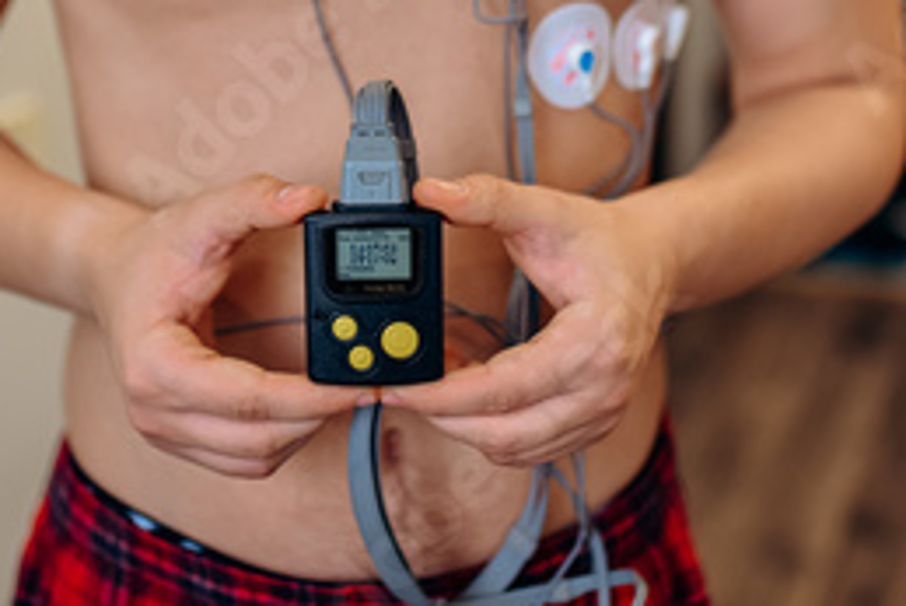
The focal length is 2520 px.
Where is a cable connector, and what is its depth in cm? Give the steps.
Position in the image: (379, 148)
Edges: (379, 204), (383, 82)
Span in the image = √((383 - 379)² + (204 - 82)²) = 122 px
Physical span ≈ 4.8 cm
Distance from the camera = focal length × physical span / span in the image = 2520 × 4.8 / 122 = 99.1 cm
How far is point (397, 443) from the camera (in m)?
1.159
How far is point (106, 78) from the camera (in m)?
1.181
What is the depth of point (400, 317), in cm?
99.5
